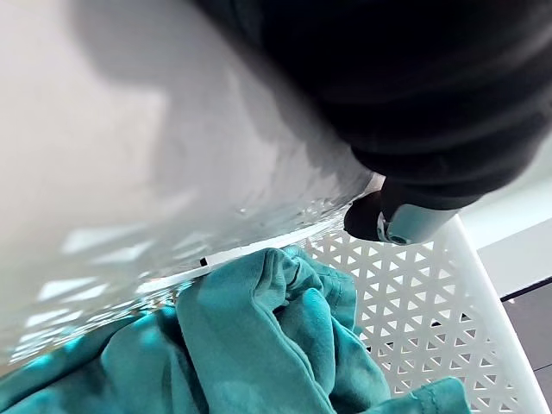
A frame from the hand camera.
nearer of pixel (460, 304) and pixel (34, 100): pixel (34, 100)
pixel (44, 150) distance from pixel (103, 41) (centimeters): 1.6
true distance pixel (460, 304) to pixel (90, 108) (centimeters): 22.0
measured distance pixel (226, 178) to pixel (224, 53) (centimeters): 2.2
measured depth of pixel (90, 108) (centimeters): 3.4
